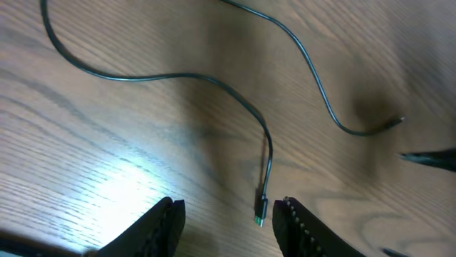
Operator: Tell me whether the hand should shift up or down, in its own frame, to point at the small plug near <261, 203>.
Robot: down
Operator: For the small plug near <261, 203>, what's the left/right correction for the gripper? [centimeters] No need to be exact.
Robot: 4 cm right
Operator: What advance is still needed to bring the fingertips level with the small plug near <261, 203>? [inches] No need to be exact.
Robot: about 7 in
